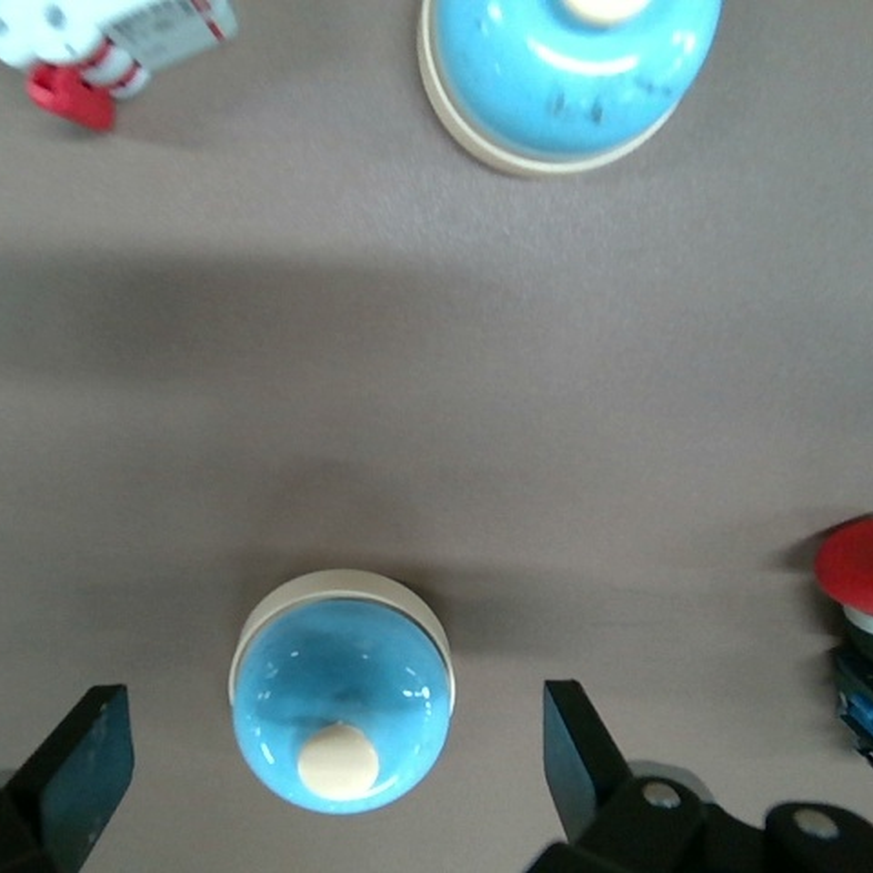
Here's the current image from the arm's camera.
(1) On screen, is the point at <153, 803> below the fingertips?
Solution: yes
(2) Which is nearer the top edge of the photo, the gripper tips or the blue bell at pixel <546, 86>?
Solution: the blue bell at pixel <546, 86>
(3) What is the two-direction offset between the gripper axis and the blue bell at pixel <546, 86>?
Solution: 4cm to the right, 13cm up
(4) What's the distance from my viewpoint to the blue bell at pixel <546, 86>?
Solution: 14cm
